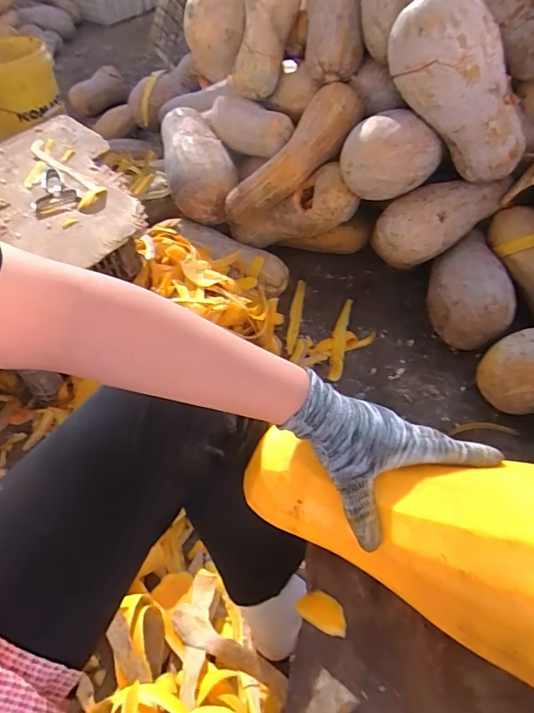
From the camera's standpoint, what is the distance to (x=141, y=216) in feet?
2.69

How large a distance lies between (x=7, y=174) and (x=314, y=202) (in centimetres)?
67.1

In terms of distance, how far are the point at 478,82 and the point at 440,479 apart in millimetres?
735

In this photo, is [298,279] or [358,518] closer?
[358,518]

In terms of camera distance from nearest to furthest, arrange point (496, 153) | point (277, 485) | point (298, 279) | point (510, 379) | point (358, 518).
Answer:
1. point (358, 518)
2. point (277, 485)
3. point (510, 379)
4. point (496, 153)
5. point (298, 279)

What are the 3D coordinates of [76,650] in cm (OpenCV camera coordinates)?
(-17.3, 26.8, 40.0)

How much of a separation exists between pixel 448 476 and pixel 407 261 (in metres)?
0.66

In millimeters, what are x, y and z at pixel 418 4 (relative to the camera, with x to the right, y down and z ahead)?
(257, -599, 747)

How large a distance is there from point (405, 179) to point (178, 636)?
0.87 m

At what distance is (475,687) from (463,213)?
80.0cm

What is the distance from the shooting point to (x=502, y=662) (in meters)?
0.32

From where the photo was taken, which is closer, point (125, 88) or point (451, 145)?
point (451, 145)

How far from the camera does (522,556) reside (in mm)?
302

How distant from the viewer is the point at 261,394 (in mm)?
357

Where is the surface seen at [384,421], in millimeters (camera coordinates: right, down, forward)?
(101, 56, 380)

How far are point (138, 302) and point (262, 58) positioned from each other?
0.91 meters

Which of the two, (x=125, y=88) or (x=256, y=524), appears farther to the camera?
(x=125, y=88)

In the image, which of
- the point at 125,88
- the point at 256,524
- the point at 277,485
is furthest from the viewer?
the point at 125,88

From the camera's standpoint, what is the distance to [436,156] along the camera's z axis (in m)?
0.90

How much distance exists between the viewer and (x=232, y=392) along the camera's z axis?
35.4cm

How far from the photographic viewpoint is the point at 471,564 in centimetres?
31.5

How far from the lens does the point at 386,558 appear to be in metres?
0.36

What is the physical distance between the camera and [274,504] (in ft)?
1.34
